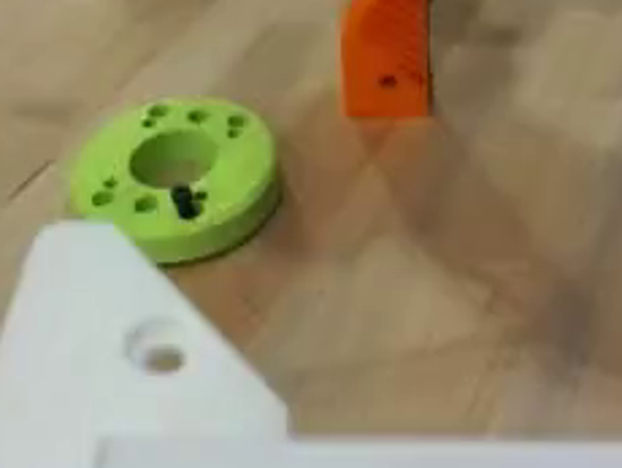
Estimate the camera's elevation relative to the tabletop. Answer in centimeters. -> About 29.6cm
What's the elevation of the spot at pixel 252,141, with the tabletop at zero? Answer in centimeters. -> About 2.3cm
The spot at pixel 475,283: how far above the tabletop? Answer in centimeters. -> About 0.0cm
